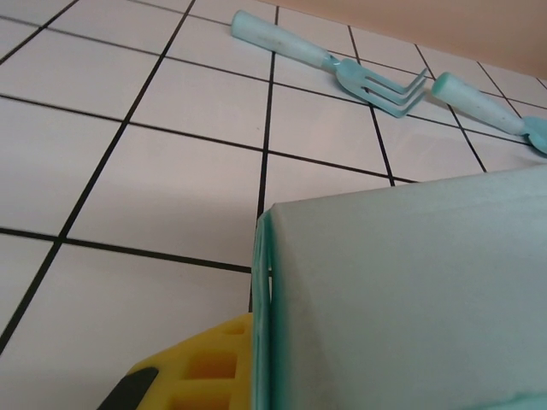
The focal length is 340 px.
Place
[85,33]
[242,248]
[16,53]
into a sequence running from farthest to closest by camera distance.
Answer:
[85,33] → [16,53] → [242,248]

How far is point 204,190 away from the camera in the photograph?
210 mm

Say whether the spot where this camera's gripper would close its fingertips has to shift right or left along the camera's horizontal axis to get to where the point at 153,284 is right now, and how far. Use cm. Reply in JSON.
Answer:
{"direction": "left", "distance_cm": 5.9}

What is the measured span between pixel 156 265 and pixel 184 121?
120 millimetres

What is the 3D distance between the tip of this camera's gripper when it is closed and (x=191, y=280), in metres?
0.087

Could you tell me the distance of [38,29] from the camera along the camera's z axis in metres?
0.282

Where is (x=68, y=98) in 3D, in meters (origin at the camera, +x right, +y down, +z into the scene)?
(-0.143, -0.076, 0.235)

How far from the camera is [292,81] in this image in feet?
1.059

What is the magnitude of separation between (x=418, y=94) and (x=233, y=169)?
25.6cm

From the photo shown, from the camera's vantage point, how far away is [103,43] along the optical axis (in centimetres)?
29.0

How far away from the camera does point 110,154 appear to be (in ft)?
0.694

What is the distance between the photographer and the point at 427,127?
0.327 meters

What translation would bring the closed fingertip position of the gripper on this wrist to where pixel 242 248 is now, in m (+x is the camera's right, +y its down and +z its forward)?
(-0.018, -0.011, 0.095)

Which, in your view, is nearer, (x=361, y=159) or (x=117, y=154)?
(x=117, y=154)

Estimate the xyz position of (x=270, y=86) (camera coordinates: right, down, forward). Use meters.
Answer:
(-0.001, -0.110, 0.307)

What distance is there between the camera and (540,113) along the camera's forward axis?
1.366 feet

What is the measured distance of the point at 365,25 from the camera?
482 millimetres

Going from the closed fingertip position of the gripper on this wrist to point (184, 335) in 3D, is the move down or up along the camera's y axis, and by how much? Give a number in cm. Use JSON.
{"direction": "down", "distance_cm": 2.4}

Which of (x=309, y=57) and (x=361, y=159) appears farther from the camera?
(x=309, y=57)

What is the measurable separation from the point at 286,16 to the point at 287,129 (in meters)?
0.239

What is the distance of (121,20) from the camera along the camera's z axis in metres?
0.323

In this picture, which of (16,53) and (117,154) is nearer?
(117,154)

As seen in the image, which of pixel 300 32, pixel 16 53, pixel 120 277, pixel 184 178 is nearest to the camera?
pixel 120 277

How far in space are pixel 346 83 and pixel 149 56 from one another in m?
0.184

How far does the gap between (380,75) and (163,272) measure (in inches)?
12.92

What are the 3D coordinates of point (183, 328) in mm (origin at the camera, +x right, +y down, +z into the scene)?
(-40, 55, 153)
